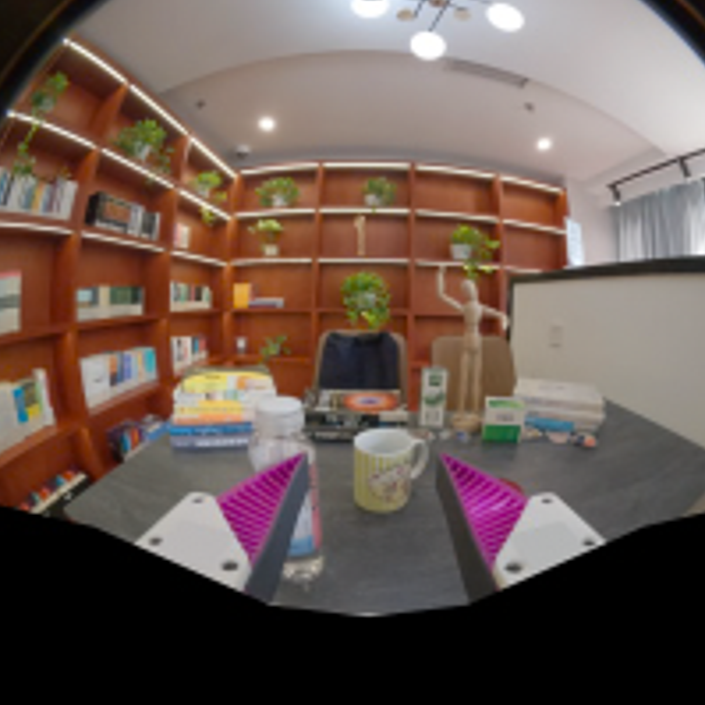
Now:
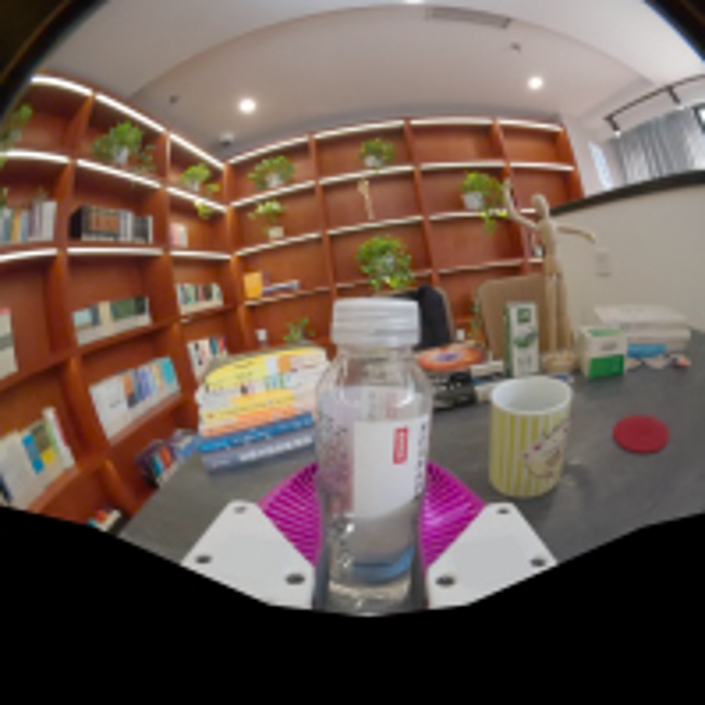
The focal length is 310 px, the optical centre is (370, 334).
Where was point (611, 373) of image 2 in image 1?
[504, 439]
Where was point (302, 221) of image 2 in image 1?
[298, 244]
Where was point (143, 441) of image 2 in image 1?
[117, 418]
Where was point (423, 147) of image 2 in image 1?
[423, 192]
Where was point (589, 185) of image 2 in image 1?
[577, 253]
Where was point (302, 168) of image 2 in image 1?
[307, 193]
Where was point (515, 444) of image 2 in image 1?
[362, 470]
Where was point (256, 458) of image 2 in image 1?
[208, 446]
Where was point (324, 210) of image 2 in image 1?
[319, 238]
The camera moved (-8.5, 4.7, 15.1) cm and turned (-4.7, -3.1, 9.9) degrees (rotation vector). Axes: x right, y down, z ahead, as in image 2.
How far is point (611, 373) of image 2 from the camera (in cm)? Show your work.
In image 1: (504, 439)
Lens distortion: too large to triangulate
Depth: about 41.5 cm
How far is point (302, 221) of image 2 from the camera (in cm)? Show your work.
In image 1: (298, 244)
Lens distortion: too large to triangulate
Depth: about 254.7 cm
